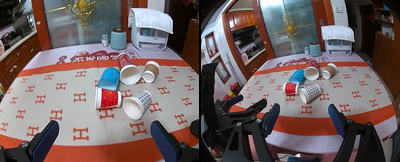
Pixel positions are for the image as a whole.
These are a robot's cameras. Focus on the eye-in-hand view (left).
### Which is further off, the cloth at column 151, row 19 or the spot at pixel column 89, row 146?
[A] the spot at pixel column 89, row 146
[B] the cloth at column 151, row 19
B

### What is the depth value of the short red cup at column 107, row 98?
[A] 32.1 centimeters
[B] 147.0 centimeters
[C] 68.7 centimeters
A

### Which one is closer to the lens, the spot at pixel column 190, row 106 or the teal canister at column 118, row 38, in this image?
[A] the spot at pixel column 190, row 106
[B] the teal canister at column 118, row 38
A

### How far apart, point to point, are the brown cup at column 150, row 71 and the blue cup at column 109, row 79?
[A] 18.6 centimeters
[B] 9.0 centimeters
A

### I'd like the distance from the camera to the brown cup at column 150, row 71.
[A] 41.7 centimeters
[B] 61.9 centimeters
A

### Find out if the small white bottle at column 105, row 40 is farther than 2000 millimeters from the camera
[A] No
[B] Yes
A

